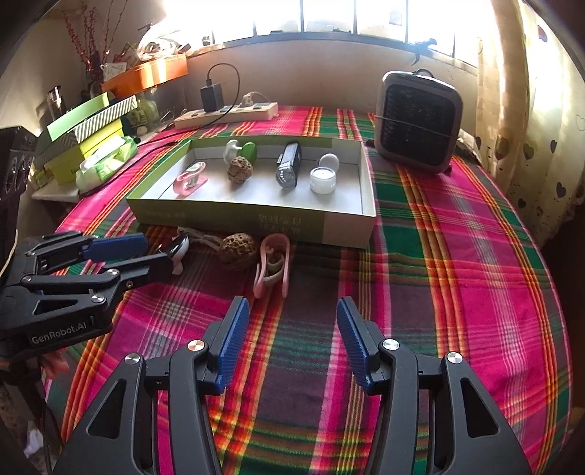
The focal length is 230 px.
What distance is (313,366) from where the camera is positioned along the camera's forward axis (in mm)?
121

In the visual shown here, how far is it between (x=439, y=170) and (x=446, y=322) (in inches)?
8.53

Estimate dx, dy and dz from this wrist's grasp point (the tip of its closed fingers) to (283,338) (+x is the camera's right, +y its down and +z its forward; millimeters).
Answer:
(-6, 23, 5)

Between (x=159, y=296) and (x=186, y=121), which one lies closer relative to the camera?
(x=159, y=296)

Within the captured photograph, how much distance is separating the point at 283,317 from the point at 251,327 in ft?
0.07

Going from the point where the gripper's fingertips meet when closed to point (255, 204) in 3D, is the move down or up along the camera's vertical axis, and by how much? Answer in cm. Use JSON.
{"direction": "up", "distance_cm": 6.6}

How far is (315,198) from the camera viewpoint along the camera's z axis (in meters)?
0.22

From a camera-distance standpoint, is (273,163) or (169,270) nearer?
(169,270)

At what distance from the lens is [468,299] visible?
0.14 m

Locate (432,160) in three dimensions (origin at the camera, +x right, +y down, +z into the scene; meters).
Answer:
(0.188, -0.112, 0.241)

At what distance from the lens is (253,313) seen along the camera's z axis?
0.482 feet

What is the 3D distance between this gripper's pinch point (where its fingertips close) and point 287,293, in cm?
2.6

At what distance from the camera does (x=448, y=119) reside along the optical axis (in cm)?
19.4

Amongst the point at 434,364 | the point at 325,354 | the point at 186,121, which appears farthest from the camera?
the point at 186,121

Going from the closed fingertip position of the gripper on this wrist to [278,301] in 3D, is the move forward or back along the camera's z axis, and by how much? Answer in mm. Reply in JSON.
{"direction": "forward", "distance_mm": 23}

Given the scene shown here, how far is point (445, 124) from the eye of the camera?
200 millimetres

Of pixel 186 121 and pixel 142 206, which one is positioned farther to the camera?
pixel 186 121

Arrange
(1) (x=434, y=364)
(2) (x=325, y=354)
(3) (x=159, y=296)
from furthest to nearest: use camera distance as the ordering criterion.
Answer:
(3) (x=159, y=296) → (2) (x=325, y=354) → (1) (x=434, y=364)

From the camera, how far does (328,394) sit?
109mm

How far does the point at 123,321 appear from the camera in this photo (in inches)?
5.45

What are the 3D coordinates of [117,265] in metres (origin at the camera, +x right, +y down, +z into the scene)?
(-0.104, 0.012, 0.106)

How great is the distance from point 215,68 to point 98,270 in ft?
2.13

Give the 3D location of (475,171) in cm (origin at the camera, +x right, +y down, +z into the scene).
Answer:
(33.4, -13.3, 28.9)

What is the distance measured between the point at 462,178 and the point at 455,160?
0.07 metres

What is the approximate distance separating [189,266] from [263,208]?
0.262ft

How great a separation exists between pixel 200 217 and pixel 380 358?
0.17 m

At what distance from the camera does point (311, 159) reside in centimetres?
27.5
